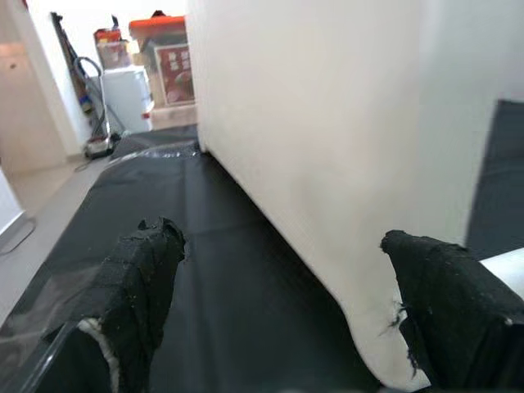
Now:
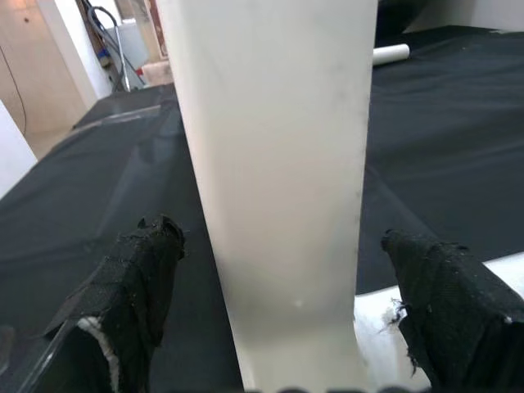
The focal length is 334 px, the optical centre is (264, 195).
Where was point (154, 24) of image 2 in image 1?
[162, 75]
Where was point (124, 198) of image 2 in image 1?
[200, 204]
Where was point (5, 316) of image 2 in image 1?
hidden
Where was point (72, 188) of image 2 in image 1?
[148, 199]
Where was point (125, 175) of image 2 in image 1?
[190, 189]
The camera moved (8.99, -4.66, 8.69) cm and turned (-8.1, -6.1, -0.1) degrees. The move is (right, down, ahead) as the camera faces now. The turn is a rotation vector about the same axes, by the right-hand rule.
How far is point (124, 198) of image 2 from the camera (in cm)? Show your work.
In image 1: (200, 204)
Lens distortion: small
Corrected for the turn = (200, 204) rotated by (8.1, 6.1, 0.1) degrees = (236, 157)
Parallax in x = 236 - 124 = 112 px
Pixels from centre = 236 - 264 = -28 px
Depth = (focal length * move right - pixels from centre * move ahead) / parallax = (334 * 8.99 - (-28) * 8.69) / 112 = (3002.66 - (-243.32)) / 112 = 3245.98 / 112 = 29.0 cm
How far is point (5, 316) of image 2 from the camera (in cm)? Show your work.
In image 1: hidden, so can't triangulate
Depth ~ 18.9 cm
